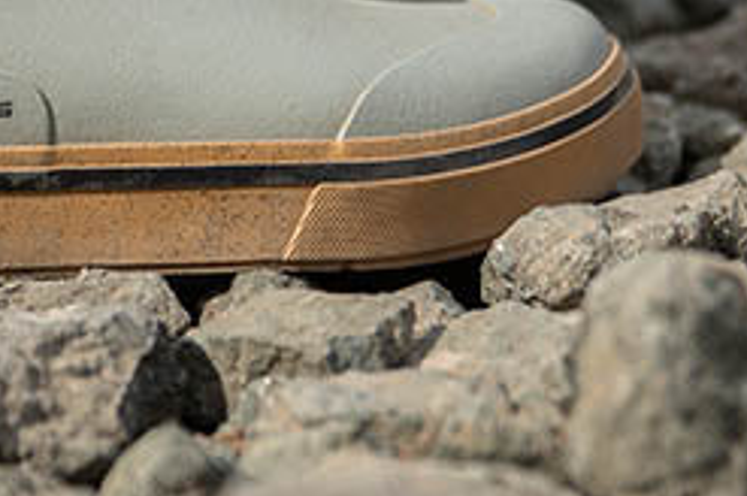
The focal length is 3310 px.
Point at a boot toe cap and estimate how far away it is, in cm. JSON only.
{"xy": [488, 68], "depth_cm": 86.8}
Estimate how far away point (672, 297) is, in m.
0.703
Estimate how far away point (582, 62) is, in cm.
87.9
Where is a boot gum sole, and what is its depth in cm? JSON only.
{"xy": [19, 213], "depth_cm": 85.0}
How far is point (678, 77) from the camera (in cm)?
99.8
